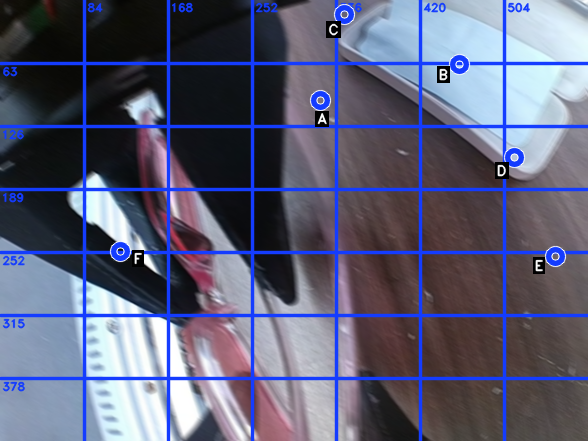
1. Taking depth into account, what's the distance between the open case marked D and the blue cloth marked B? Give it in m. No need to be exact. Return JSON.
{"result_m": 0.07}
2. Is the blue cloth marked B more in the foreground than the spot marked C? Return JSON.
{"result": true}
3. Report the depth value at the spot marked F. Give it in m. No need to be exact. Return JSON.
{"result_m": 0.08}
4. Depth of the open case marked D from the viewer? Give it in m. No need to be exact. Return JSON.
{"result_m": 0.15}
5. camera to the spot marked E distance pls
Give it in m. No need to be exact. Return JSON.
{"result_m": 0.14}
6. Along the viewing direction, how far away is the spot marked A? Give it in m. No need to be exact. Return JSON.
{"result_m": 0.20}
